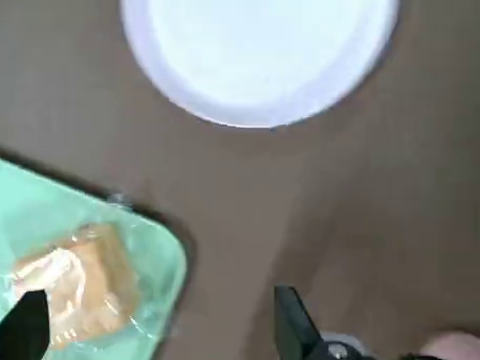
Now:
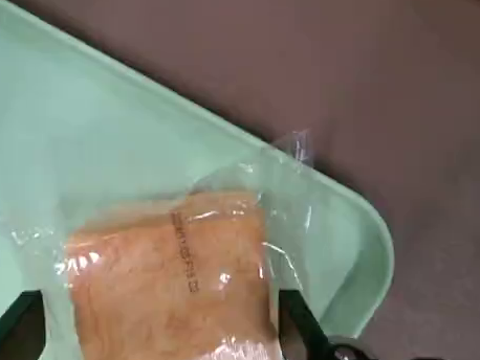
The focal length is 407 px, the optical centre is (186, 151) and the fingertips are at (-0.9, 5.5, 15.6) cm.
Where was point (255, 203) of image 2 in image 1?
[106, 230]
